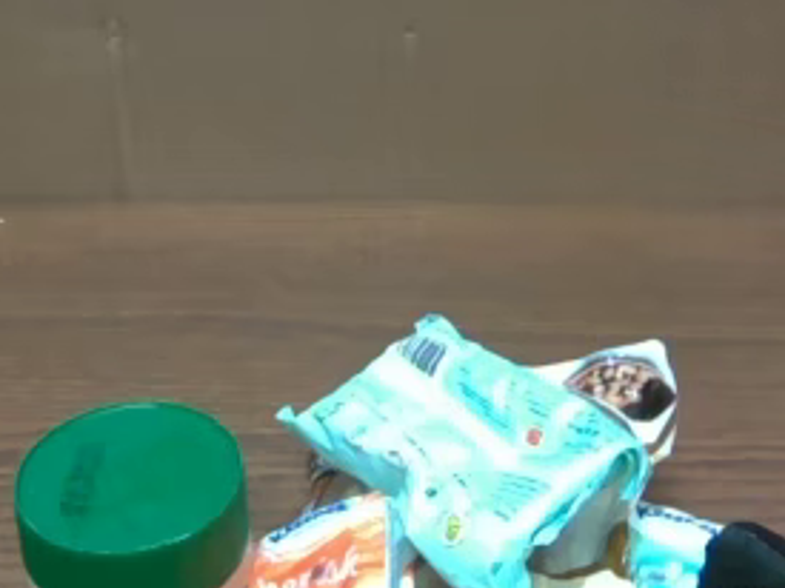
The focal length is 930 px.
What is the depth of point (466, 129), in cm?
59.8
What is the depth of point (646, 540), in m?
0.302
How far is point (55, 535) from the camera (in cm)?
24.1
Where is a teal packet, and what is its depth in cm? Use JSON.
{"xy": [503, 458], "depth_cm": 28.7}
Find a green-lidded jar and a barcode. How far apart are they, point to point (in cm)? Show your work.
Green-lidded jar: pixel (135, 535), depth ≈ 23.9 cm
Barcode: pixel (421, 349), depth ≈ 34.0 cm
Offset across the image ≈ 9.8 cm
Depth offset = 34.0 − 23.9 = 10.1 cm
Distance = √(offset across the image² + depth offset²) = √(9.8² + 10.1²) = 14.1 cm
